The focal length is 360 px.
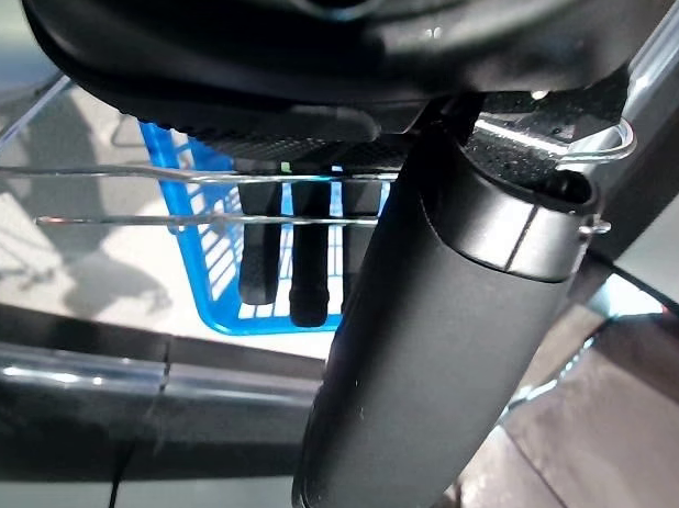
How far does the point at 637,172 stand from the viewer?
2.168 ft

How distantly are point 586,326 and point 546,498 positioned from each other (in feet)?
1.671

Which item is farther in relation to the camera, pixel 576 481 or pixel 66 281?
pixel 576 481

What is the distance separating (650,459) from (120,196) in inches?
49.25

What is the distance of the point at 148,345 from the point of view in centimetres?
69.2

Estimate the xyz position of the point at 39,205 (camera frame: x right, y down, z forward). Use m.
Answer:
(-0.457, -0.073, 0.547)

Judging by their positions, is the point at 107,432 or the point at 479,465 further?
the point at 479,465

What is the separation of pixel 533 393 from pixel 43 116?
4.223ft

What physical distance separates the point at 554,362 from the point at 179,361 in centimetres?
97.3

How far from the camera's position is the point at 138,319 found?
2.319 ft

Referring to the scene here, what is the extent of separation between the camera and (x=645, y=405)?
2.805 ft

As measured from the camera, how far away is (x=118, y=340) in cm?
66.5

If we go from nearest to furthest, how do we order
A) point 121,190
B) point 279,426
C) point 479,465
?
1. point 121,190
2. point 279,426
3. point 479,465

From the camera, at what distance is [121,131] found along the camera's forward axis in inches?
20.79

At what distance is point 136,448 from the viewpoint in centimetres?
69.3

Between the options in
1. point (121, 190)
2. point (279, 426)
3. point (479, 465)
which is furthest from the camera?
point (479, 465)

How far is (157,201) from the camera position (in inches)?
23.44

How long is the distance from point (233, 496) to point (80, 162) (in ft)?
2.554

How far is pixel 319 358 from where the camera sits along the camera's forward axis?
3.008 ft

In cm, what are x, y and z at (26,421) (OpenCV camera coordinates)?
(-50.6, 27.2, 58.1)

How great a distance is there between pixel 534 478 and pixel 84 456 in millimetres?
1143

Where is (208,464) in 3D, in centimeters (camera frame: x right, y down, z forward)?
(-28.9, 46.6, 79.0)
